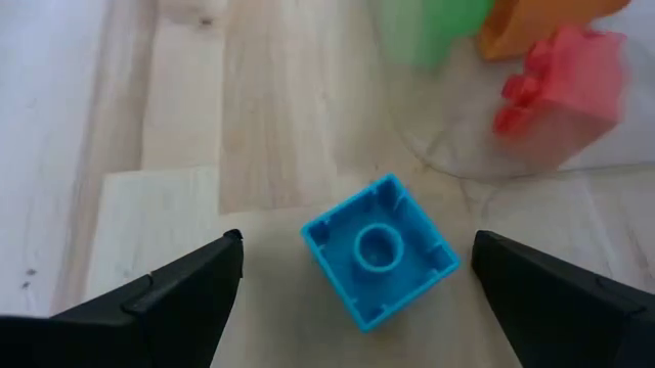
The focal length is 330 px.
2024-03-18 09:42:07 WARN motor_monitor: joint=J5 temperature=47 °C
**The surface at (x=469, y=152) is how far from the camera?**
123 millimeters.

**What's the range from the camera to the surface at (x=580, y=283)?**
69 millimeters.

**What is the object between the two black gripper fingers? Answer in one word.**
Brick

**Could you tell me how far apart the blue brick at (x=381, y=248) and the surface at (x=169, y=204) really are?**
76 millimeters.

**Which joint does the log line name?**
The log line names joint J5.

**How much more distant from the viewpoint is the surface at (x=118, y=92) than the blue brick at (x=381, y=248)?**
41 millimeters.

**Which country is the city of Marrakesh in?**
Morocco

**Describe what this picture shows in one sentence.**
A blue toy brick lies upside down on a wooden surface between two black gripper fingers, with red, orange and green bricks in a clear container at the top right.

